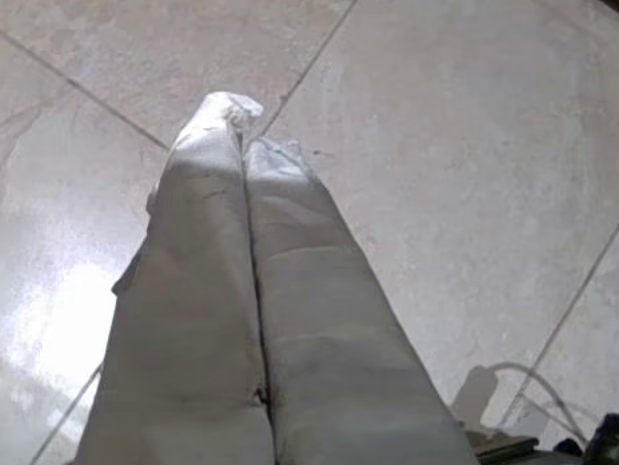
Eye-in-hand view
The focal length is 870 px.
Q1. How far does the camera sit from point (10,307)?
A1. 831 millimeters.

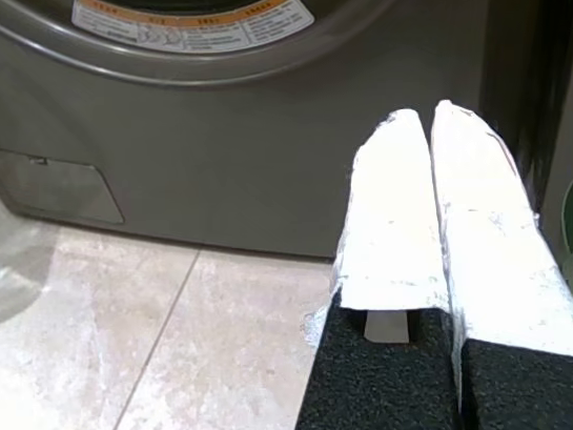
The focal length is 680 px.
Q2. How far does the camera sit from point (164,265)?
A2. 946 millimeters.

